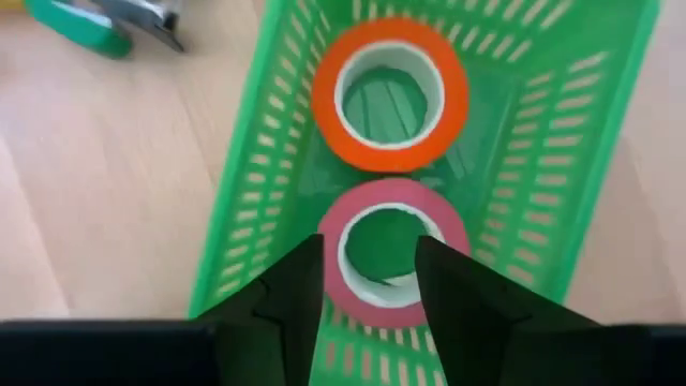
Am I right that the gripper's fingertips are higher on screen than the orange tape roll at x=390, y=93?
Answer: No.
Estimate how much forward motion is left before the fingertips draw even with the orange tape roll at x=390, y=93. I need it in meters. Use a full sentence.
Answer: The axial distance from the jaws to the orange tape roll at x=390, y=93 is 0.067 meters.
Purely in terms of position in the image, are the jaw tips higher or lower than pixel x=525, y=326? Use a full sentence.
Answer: In the image, the jaw tips appear higher than pixel x=525, y=326.
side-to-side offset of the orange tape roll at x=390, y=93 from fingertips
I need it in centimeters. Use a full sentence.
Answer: Compared with the fingertips, the orange tape roll at x=390, y=93 sits off to the side by 1.1 centimeters right.
